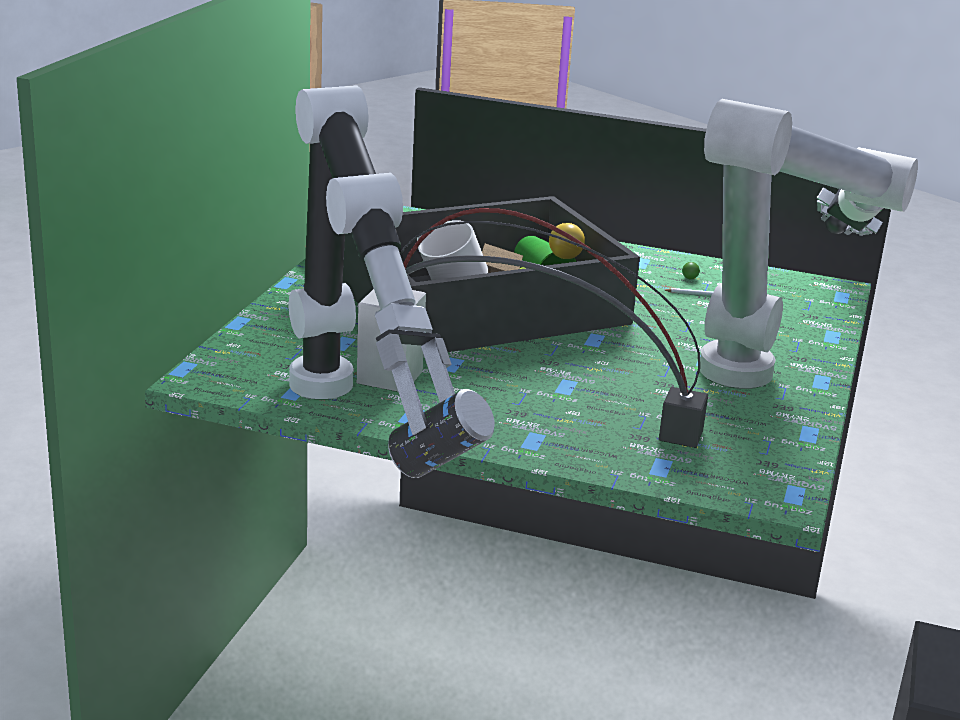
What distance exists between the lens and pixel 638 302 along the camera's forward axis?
244.6cm

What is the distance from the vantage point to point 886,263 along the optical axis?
5045mm

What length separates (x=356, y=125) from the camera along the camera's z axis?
186.4 centimetres

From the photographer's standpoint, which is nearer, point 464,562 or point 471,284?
point 471,284

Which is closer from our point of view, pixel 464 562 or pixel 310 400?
pixel 310 400

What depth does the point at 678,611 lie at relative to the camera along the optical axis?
3.097 meters

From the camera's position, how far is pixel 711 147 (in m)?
1.935

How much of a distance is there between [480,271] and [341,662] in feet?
3.312

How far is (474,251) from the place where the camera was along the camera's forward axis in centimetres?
223.3

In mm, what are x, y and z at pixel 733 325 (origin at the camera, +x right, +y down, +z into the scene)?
(379, -52, 2141)

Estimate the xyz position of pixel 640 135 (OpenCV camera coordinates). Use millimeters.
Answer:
(321, -449, 2863)

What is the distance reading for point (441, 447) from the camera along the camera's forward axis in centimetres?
167.9

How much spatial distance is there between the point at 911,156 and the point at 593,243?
3767 millimetres

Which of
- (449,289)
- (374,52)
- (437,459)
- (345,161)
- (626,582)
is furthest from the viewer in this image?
(374,52)

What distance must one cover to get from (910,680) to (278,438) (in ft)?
5.455

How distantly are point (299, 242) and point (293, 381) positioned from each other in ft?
2.824

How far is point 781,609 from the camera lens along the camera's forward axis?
3.126 meters

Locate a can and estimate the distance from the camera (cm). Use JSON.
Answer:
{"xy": [442, 434], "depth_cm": 167.0}
